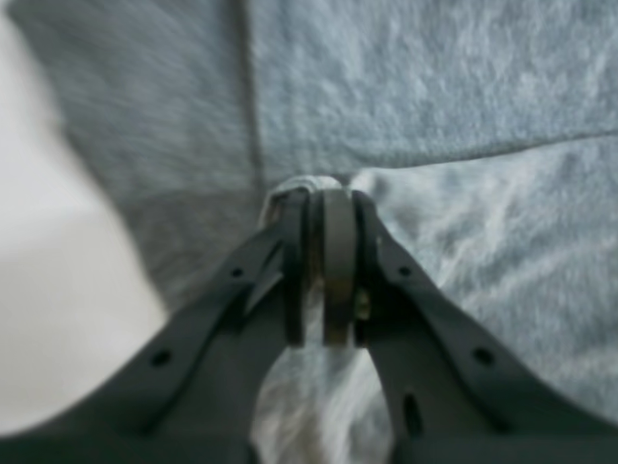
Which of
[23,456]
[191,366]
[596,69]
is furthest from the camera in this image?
[596,69]

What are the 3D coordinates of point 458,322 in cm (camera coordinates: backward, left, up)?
(-6.8, -2.9, -1.7)

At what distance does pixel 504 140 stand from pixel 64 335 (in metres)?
0.22

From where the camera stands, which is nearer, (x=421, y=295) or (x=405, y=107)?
(x=421, y=295)

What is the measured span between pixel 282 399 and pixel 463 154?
5.24 inches

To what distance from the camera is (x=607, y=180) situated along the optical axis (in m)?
0.15

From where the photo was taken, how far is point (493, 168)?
0.487 ft

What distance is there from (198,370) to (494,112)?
0.15 meters

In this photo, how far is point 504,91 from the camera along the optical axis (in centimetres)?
14.9

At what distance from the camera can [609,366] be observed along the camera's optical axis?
0.509 ft

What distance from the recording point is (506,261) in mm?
154

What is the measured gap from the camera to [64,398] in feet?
0.59

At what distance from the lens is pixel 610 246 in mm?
151

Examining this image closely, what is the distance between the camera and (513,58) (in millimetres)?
147

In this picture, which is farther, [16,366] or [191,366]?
[16,366]

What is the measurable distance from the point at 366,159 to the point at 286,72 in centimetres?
4.9

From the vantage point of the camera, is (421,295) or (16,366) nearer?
(421,295)

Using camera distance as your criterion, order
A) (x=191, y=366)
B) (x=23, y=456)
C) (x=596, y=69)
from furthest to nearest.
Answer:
(x=596, y=69) → (x=191, y=366) → (x=23, y=456)

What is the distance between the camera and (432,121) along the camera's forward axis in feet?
0.50

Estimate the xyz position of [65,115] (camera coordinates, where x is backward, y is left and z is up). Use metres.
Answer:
(-0.166, 0.107, 0.051)

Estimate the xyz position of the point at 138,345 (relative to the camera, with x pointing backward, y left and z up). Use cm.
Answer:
(-17.2, 7.9, -5.3)

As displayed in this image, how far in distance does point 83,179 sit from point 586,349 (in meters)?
0.24

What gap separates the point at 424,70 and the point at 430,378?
12.9 cm
